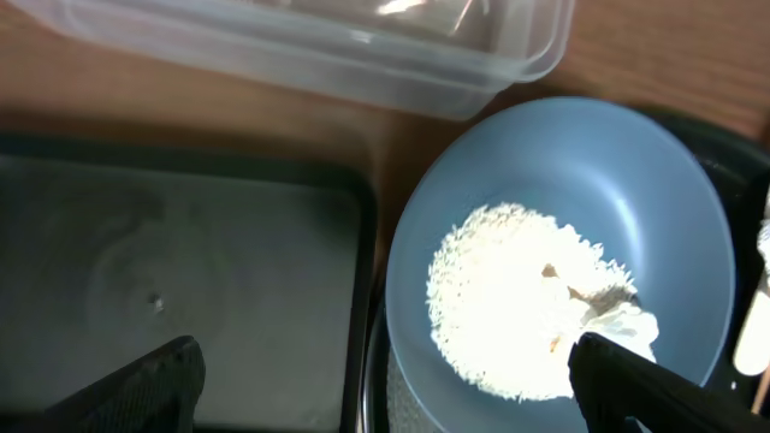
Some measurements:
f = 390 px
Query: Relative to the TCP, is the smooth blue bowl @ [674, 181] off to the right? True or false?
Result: true
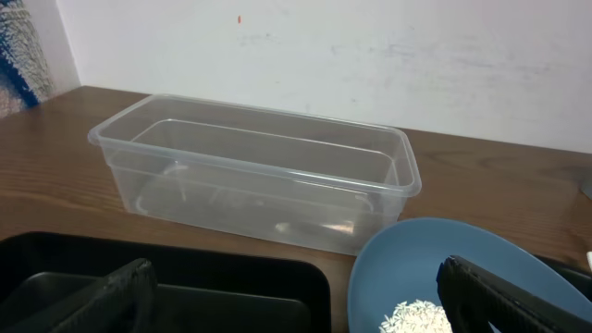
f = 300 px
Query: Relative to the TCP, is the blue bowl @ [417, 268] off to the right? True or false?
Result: true
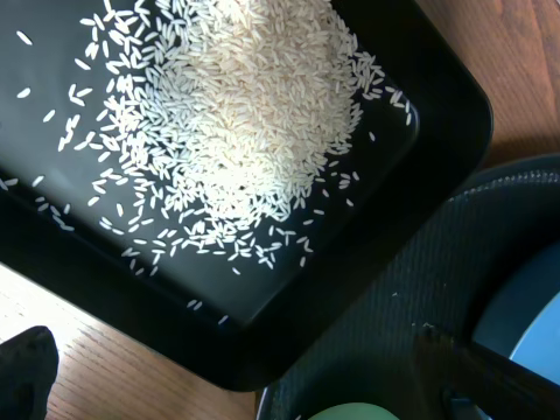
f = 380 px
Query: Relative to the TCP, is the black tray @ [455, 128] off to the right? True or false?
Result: true
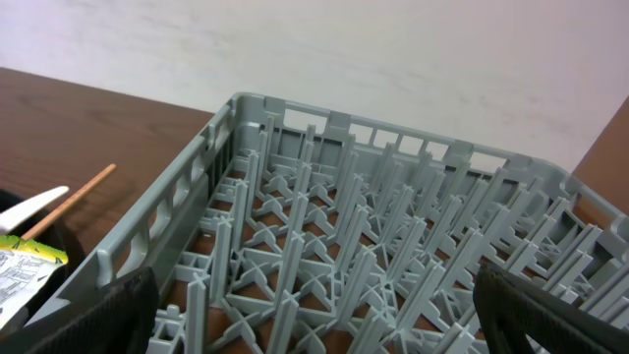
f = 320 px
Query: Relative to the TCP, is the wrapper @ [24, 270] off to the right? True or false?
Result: false
